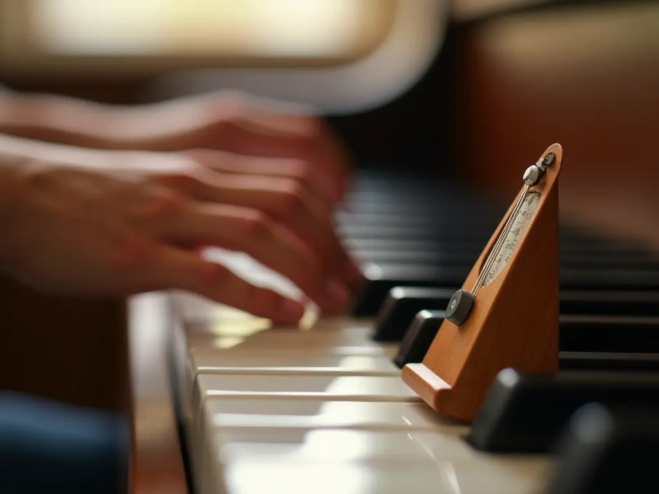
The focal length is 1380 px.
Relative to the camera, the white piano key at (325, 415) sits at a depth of 25.6 cm.
